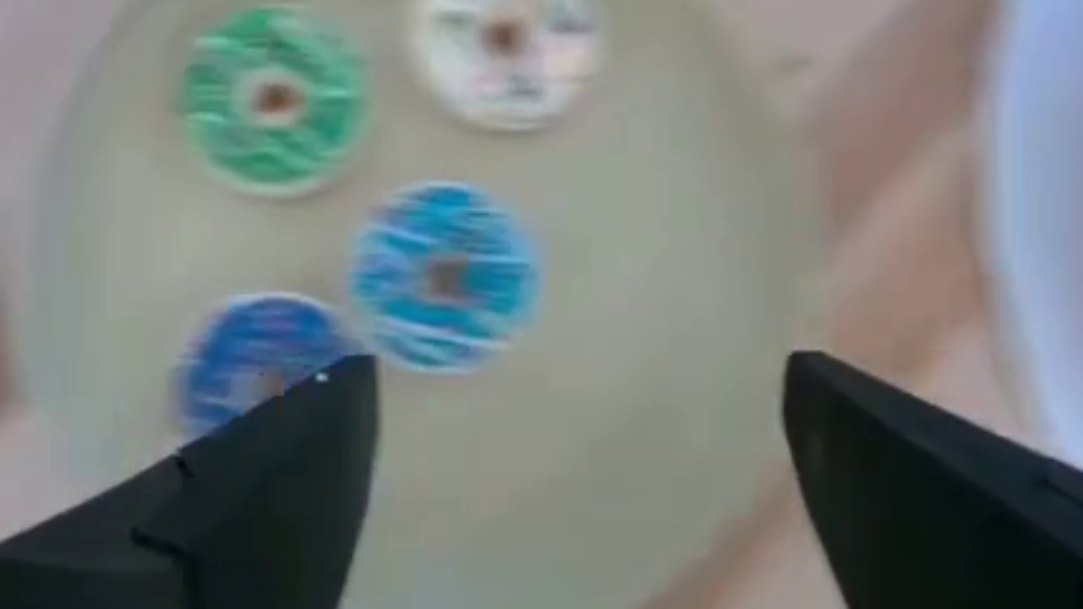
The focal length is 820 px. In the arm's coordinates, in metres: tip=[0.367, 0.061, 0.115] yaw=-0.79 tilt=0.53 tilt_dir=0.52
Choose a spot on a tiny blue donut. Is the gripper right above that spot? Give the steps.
Tiny blue donut: at (447, 272)
Where the gripper would land: (489, 390)
Error right in the image ~ -0.013 m
Error up in the image ~ 0.030 m
Image right, in the arm's axes = (cos(yaw), sin(yaw)) = (cos(-0.79), sin(-0.79)) = (0.704, -0.710)
Image up, in the arm's axes = (-sin(yaw), cos(yaw)) = (0.710, 0.704)
Move = error right * image right + error up * image up = -0.013 * (0.704, -0.710) + 0.030 * (0.710, 0.704) = (0.012, 0.030) m
Goal = tip + move = (0.367, 0.061) + (0.012, 0.030) = (0.379, 0.091) m
Length of the move = sqrt(0.012**2 + 0.030**2) = 0.032 m
Lined up (within 0.02 m)? 0.032 >= 0.02, so no
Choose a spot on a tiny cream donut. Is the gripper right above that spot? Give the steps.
Tiny cream donut: at (503, 11)
Where the gripper would land: (489, 390)
Error right in the image ~ 0.000 m
Error up in the image ~ 0.097 m
Image right, in the arm's axes = (cos(yaw), sin(yaw)) = (cos(-0.79), sin(-0.79)) = (0.704, -0.710)
Image up, in the arm's axes = (-sin(yaw), cos(yaw)) = (0.710, 0.704)
Move = error right * image right + error up * image up = 0.000 * (0.704, -0.710) + 0.097 * (0.710, 0.704) = (0.069, 0.068) m
Goal = tip + move = (0.367, 0.061) + (0.069, 0.068) = (0.436, 0.129) m
Length of the move = sqrt(0.069**2 + 0.068**2) = 0.097 m
Lined up (within 0.02 m)? 0.097 >= 0.02, so no
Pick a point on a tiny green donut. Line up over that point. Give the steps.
Tiny green donut: at (272, 82)
Where the gripper would land: (489, 390)
Error right in the image ~ -0.058 m
Error up in the image ~ 0.077 m
Image right, in the arm's axes = (cos(yaw), sin(yaw)) = (cos(-0.79), sin(-0.79)) = (0.704, -0.710)
Image up, in the arm's axes = (-sin(yaw), cos(yaw)) = (0.710, 0.704)
Move = error right * image right + error up * image up = -0.058 * (0.704, -0.710) + 0.077 * (0.710, 0.704) = (0.014, 0.095) m
Goal = tip + move = (0.367, 0.061) + (0.014, 0.095) = (0.381, 0.156) m
Length of the move = sqrt(0.014**2 + 0.095**2) = 0.096 m
Lined up before moving (within 0.02 m)? 0.096 >= 0.02, so no
